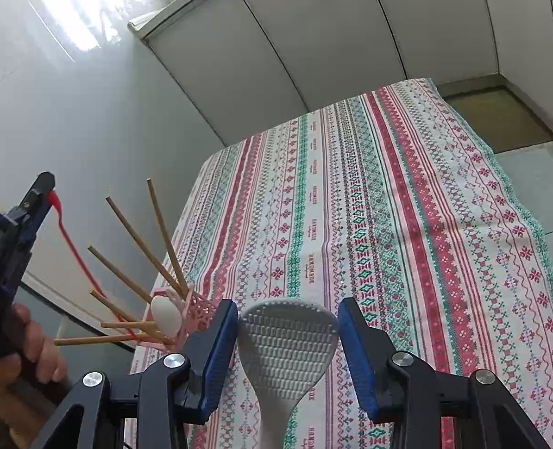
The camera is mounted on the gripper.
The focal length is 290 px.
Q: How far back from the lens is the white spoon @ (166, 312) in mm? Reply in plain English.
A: Close to 252 millimetres.
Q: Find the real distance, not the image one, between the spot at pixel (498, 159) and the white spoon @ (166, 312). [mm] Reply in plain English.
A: Close to 913 millimetres.
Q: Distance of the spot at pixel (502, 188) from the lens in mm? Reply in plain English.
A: About 285 millimetres from the camera.
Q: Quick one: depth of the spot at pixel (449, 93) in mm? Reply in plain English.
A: Around 894 millimetres.
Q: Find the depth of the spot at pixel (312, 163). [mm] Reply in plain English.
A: About 513 millimetres from the camera.
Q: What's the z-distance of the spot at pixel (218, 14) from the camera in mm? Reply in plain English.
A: Close to 779 millimetres.
